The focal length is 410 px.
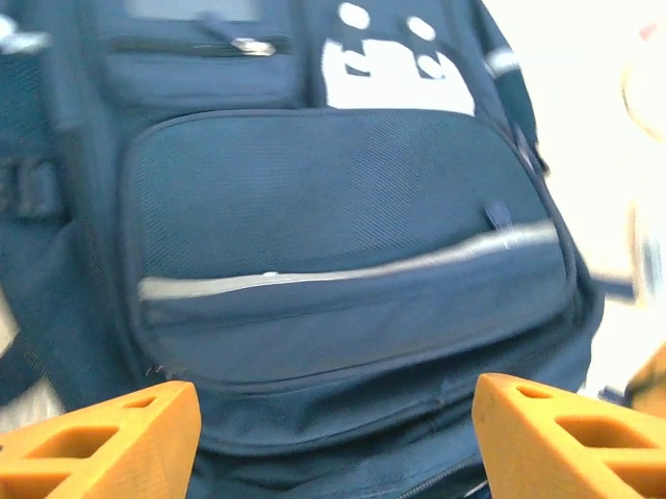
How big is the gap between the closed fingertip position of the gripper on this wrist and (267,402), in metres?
0.102

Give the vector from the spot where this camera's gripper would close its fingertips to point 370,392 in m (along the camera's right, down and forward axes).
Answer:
(0.018, 0.033, 0.099)

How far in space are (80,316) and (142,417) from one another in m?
0.152

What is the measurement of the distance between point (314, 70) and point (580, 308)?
219mm

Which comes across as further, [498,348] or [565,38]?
[565,38]

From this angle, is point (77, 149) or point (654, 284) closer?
point (77, 149)

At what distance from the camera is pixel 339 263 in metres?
0.210

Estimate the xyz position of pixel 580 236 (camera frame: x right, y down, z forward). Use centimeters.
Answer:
(24.4, -1.3, 39.3)

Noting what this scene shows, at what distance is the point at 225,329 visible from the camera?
0.610ft

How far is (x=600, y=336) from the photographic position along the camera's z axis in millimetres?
362

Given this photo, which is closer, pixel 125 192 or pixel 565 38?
pixel 125 192

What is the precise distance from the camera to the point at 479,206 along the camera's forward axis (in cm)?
24.2

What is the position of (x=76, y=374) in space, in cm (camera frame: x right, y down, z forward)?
(-11.9, 5.9, 19.0)

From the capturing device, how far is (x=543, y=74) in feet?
1.483

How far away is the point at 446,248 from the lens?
223 millimetres

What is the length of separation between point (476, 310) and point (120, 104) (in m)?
0.219

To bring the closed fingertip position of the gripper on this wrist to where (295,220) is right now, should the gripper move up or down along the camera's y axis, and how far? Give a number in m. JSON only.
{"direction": "up", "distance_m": 0.049}

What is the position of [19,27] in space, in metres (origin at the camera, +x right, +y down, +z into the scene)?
(-0.165, -0.118, 0.215)

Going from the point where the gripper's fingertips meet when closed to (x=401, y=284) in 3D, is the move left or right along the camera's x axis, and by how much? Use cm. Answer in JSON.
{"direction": "right", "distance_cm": 3.4}

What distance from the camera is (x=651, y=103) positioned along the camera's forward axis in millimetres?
487

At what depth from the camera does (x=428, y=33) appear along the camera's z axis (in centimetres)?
31.8

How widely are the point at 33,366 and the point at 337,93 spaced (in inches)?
9.08

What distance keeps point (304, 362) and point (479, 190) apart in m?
0.148

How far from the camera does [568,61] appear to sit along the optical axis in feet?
1.572

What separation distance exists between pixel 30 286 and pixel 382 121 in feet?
0.693
